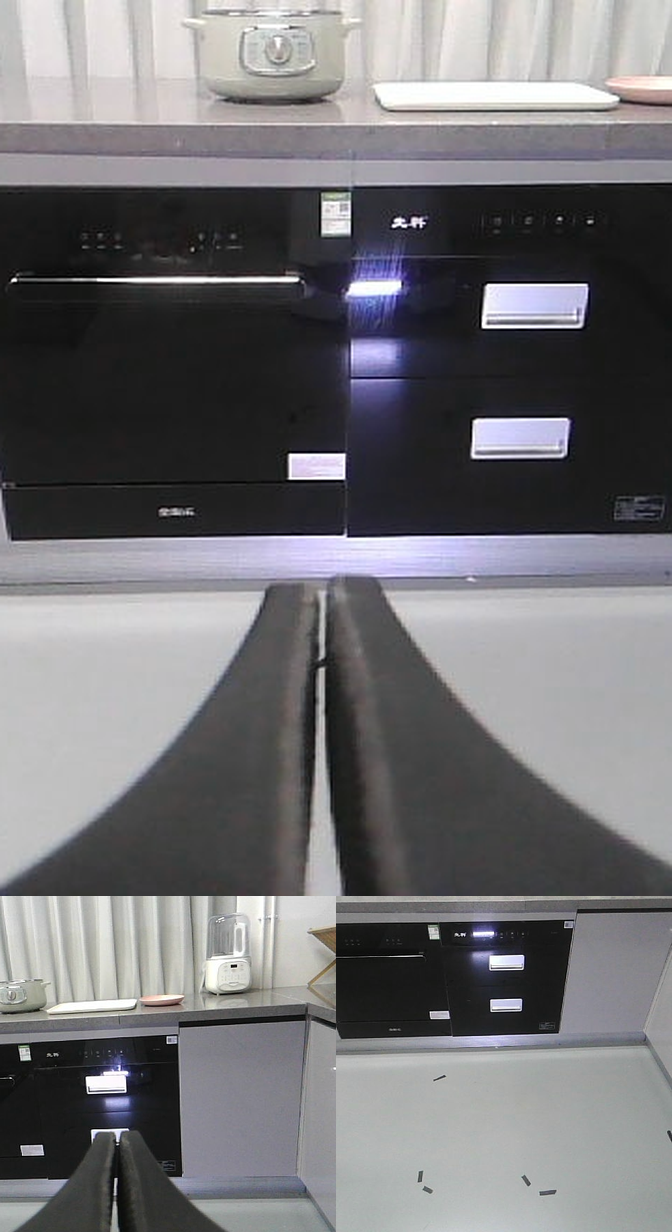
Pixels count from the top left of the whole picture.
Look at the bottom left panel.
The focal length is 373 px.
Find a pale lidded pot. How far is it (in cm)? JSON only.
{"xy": [16, 995], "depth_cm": 163.1}
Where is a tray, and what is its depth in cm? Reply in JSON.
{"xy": [91, 1006], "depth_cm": 167.8}
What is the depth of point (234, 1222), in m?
1.482
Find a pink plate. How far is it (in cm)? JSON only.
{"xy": [161, 999], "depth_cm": 168.2}
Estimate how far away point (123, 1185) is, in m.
0.097
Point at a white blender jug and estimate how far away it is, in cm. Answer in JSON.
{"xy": [229, 956], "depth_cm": 177.0}
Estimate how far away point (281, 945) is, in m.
1.897
